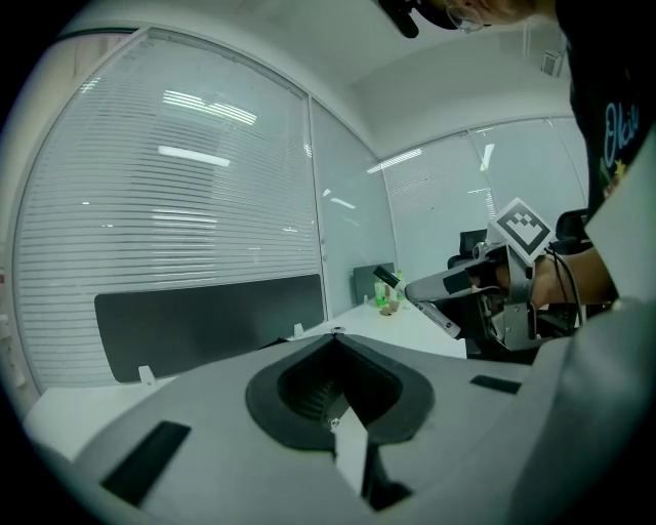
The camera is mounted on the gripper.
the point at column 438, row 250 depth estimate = 1.5 meters
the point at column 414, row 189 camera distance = 1.6 meters
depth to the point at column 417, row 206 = 1.6 meters
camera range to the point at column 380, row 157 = 1.8 meters
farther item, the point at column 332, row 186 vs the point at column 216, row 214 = The point at column 332, row 186
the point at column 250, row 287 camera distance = 0.5 meters
